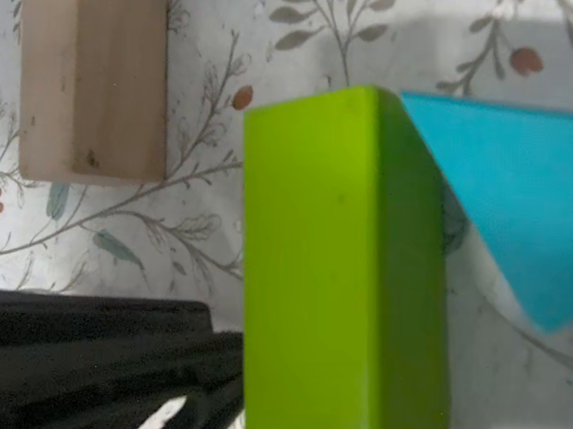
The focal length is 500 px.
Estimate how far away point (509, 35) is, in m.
0.099
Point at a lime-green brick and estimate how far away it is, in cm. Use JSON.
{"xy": [345, 334], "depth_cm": 8.3}
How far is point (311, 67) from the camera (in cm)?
12.6
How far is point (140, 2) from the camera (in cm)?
14.8
